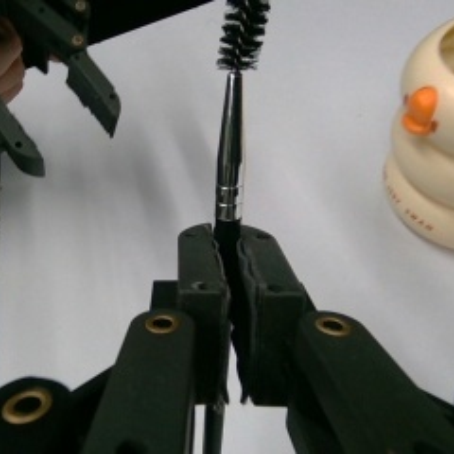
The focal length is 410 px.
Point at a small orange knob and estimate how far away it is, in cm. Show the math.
Pixel: (419, 123)
Edge pixels: (418, 135), (421, 88)
Size in pixels = sqrt((421 - 418)^2 + (135 - 88)^2) = 47 px
Real size: about 2.1 cm
Depth = focal length * real size / size in pixels = 410 * 2.1 / 47 = 18.3 cm
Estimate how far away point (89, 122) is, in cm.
40.8
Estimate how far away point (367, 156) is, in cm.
29.4
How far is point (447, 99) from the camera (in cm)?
17.9
